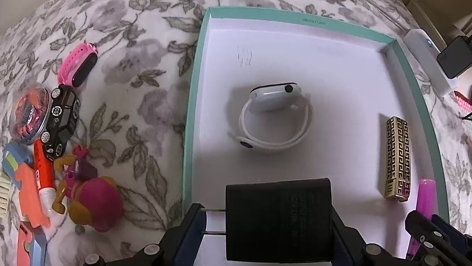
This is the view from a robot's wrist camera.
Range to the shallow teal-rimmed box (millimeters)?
About 143 mm.
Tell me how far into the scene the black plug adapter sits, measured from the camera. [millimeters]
About 96 mm.
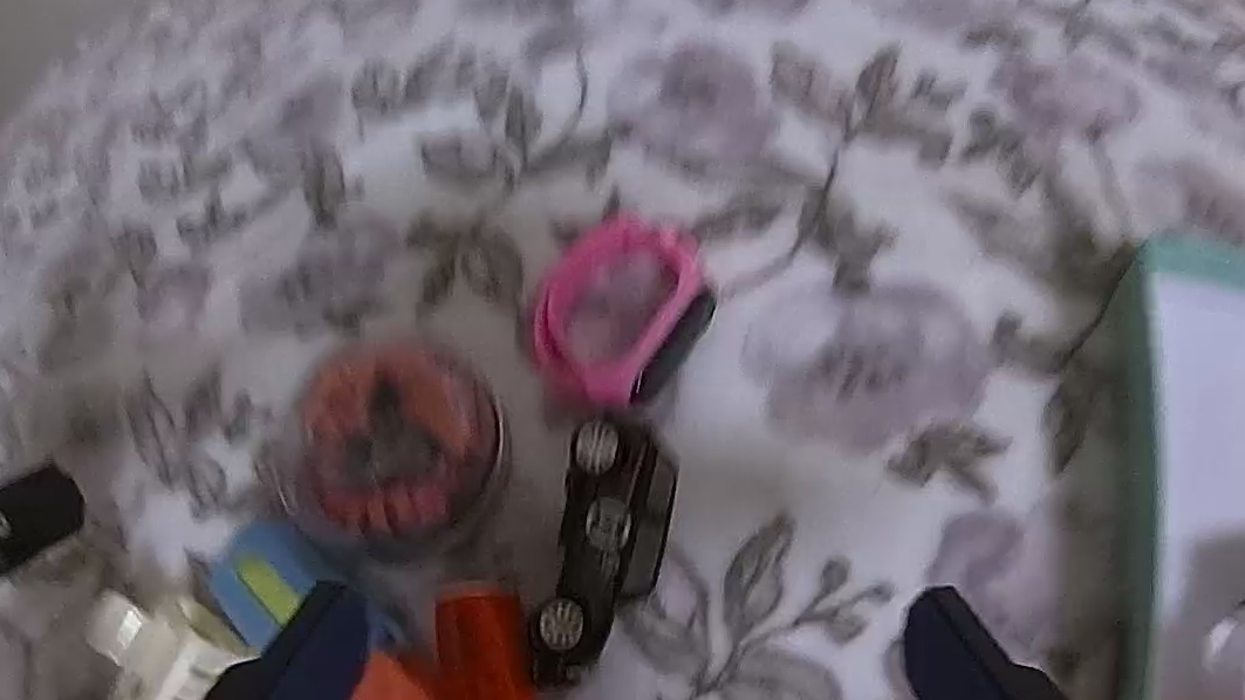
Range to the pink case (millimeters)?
About 232 mm.
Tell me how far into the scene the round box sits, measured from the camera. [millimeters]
About 195 mm.
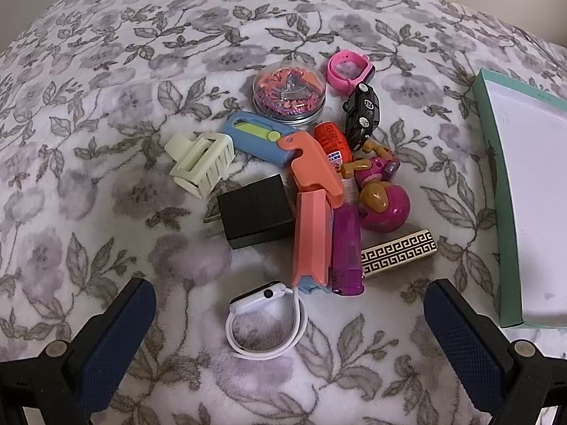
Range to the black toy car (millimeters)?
About 273 mm.
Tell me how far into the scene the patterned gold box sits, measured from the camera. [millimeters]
About 224 mm.
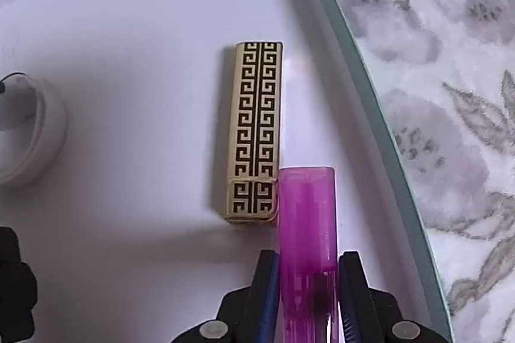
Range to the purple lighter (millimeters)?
About 112 mm.
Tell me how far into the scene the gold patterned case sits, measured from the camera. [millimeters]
About 146 mm.
